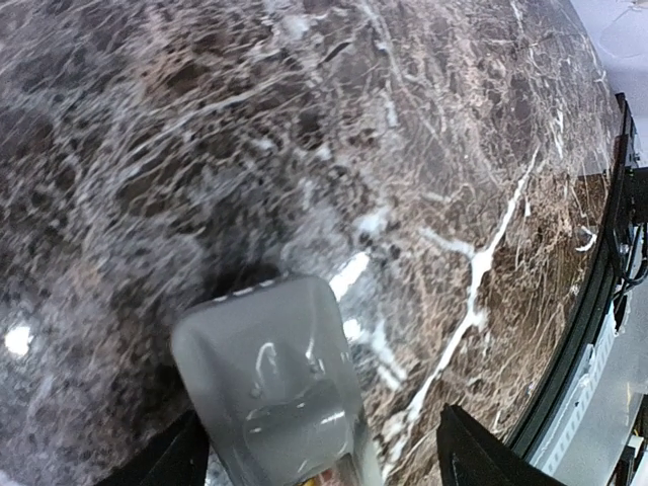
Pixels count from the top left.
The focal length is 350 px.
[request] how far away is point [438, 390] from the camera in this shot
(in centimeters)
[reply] 14.1
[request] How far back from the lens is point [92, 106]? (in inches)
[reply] 3.3
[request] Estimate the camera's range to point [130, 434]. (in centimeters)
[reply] 8.6
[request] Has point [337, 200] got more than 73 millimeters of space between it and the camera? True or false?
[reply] true
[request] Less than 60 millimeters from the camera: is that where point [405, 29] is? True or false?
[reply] false
